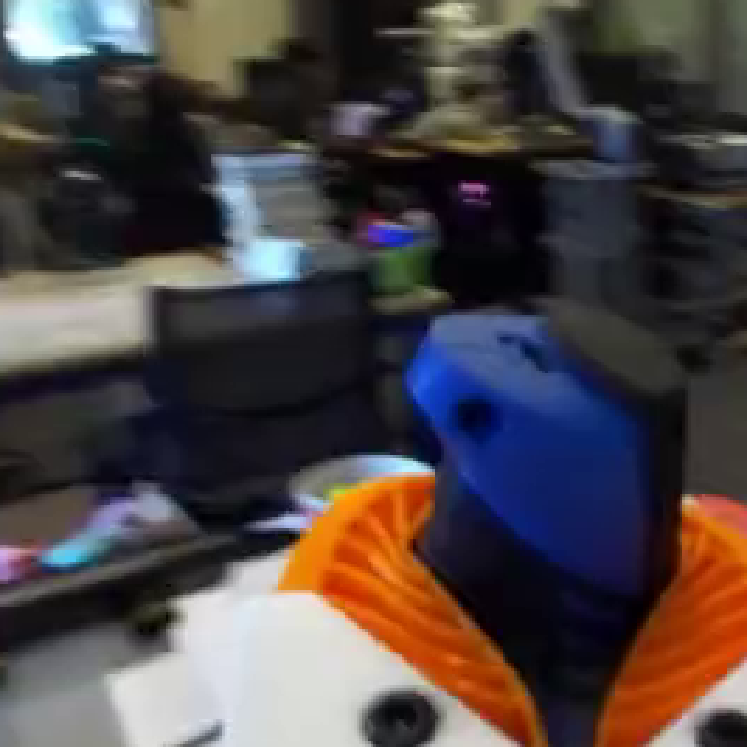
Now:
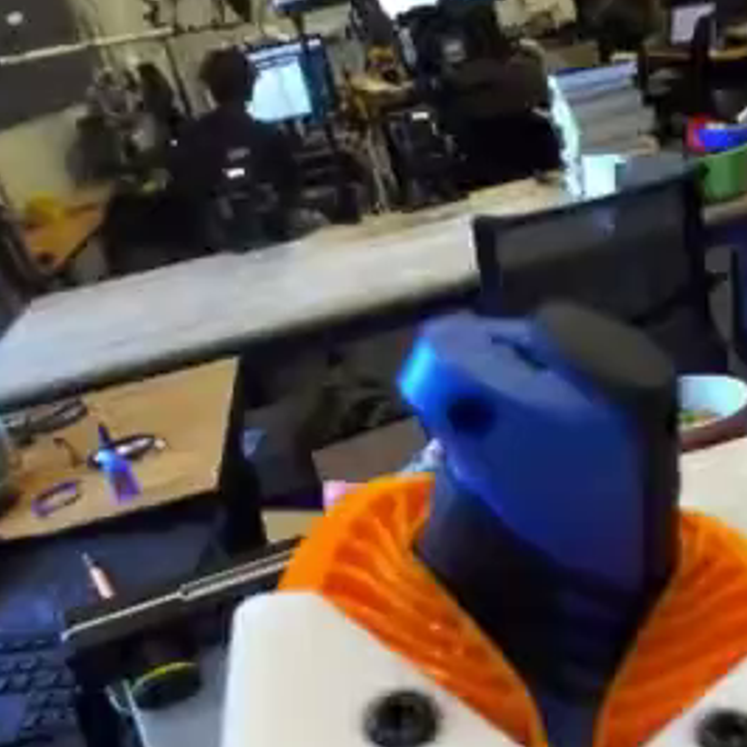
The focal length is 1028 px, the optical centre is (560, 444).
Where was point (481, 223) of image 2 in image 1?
[161, 293]
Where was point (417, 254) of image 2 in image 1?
[74, 317]
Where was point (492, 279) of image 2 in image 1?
[165, 350]
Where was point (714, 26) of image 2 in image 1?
[378, 127]
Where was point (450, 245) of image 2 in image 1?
[112, 312]
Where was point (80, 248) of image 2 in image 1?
out of view
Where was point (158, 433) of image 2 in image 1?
out of view
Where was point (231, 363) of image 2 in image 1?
out of view
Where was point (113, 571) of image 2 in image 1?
out of view
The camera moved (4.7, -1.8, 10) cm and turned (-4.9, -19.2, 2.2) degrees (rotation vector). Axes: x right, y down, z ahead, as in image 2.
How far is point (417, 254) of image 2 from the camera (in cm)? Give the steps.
Match in image 1: (74, 317)
Lens distortion: small
With the camera's turn undone = (74, 317) rotated by (4.9, 19.2, -2.2) degrees = (441, 253)
Parallax in x = 441 - 417 = 24 px
Pixels from centre = 441 - 560 = -119 px
Depth = (focal length × move right - pixels from centre × move ahead) / parallax = (1028 × 4.7 - (-119) × 10) / 24 = (4831.6 - (-1190)) / 24 = 6021.6 / 24 = 250.9 cm
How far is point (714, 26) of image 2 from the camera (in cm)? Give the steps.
Match in image 1: (378, 127)
Lens distortion: small
With the camera's turn undone = (378, 127) rotated by (4.9, 19.2, -2.2) degrees = (711, 30)
Parallax in y = 30 - 26 = 4 px, too small to triangulate
Depth ≈ 499.4 cm
